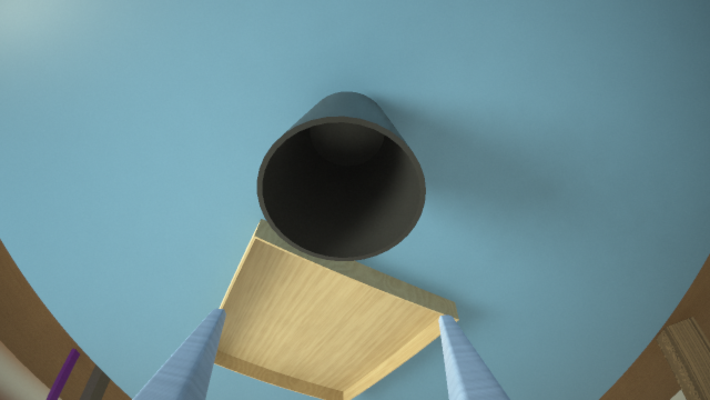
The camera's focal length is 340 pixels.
Can you tell how far the cup at (342,181) is from the camera?
Options: 1.118 m | 0.533 m | 2.346 m | 0.254 m
0.254 m
I want the one farther from the camera, the point at (495,203) or the tray at (321,320).
Options: the tray at (321,320) | the point at (495,203)
the tray at (321,320)
The point at (443,303) vs the point at (282,373): is the first one nearer the camera?
Options: No | Yes
Yes
The point at (606,62): more than 0.32 m from the lens or not?
Options: No | Yes
No
What's the depth to the point at (269,212)?
Options: 0.185 m | 0.429 m | 0.282 m
0.185 m
